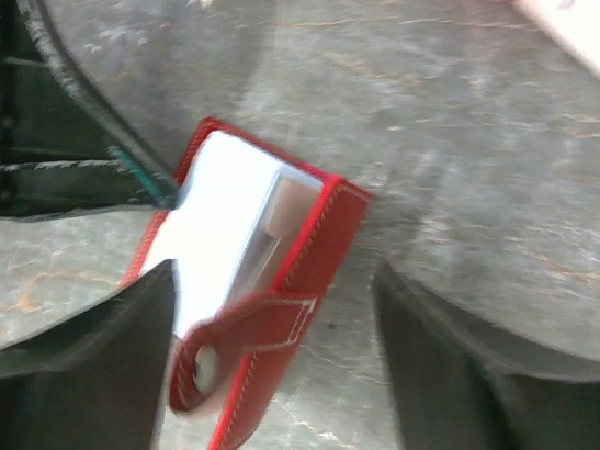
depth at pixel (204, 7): 24 centimeters.
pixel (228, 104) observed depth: 24 centimeters.
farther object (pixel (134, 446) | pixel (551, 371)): Pixel (134, 446).
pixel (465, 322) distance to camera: 10 centimeters.
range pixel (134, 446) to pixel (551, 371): 8 centimeters.
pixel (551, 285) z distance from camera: 19 centimeters.
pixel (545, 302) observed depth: 19 centimeters.
